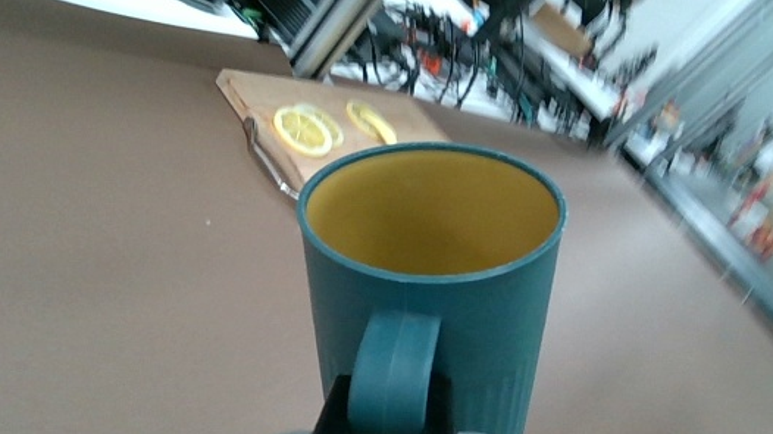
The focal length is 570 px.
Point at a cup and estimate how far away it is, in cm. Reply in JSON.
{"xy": [432, 237], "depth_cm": 19.2}
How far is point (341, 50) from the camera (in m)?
0.619
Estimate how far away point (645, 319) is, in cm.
82.6
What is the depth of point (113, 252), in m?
0.326
